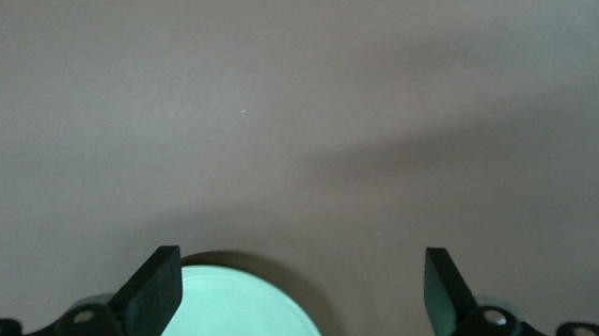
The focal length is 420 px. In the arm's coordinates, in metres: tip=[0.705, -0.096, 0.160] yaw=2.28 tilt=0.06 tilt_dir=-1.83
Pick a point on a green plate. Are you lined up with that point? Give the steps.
Green plate: pixel (234, 317)
Spot straight below the gripper: (323, 185)
Gap right in the image ≈ -0.075 m
Gap up in the image ≈ -0.108 m
Image right, in the arm's axes = (cos(yaw), sin(yaw)) = (cos(2.28), sin(2.28)) = (-0.651, 0.759)
Image up, in the arm's axes = (-sin(yaw), cos(yaw)) = (-0.759, -0.651)
Move = gap right × image right + gap up × image up = -0.075 × (-0.651, 0.759) + (-0.108) × (-0.759, -0.651) = (0.131, 0.013) m
Target = tip + move = (0.705, -0.096) + (0.131, 0.013) = (0.836, -0.083) m
Distance to move = √(0.131² + 0.013²) = 0.132 m
Lined up (within 0.02 m)? 0.132 ≥ 0.02, so no
